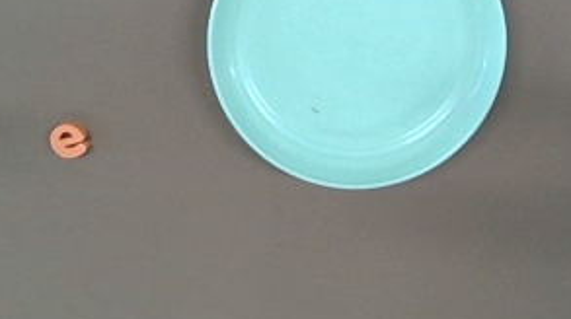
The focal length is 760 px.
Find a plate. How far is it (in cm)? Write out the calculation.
Pixel: (357, 24)
Edge pixels: (207, 42), (505, 42)
Size in pixels = 505 − 207 = 298 px
True size ≈ 19.8 cm
Depth = focal length × true size ÷ size in pixels = 760 × 19.8 ÷ 298 = 50.5 cm
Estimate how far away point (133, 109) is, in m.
0.543
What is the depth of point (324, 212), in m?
0.558
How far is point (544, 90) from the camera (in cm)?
53.0
